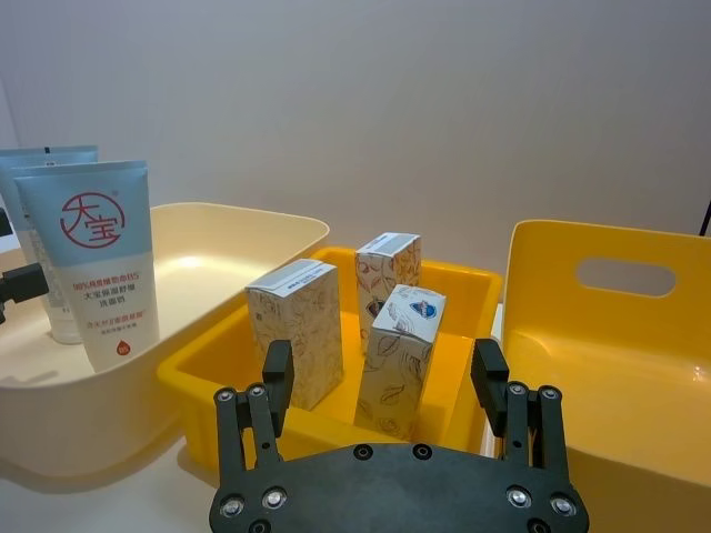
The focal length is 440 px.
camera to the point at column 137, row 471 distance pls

11 inches.

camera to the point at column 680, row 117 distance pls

15 inches.

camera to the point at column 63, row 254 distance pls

11 inches.

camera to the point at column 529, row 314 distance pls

17 inches.

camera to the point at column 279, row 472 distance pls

4 inches.

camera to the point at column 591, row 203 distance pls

17 inches.

